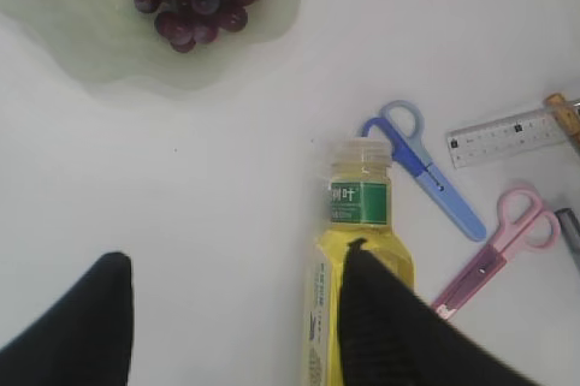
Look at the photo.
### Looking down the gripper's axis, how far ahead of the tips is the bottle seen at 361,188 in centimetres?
25.7 cm.

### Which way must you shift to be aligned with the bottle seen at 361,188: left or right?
Right.

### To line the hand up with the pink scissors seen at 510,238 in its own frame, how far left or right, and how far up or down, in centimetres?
21.0 cm right and 16.0 cm down.

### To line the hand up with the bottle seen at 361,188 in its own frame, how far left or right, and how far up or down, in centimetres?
8.6 cm right and 10.0 cm down.

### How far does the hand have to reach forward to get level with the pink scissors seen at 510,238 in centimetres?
29.4 cm.

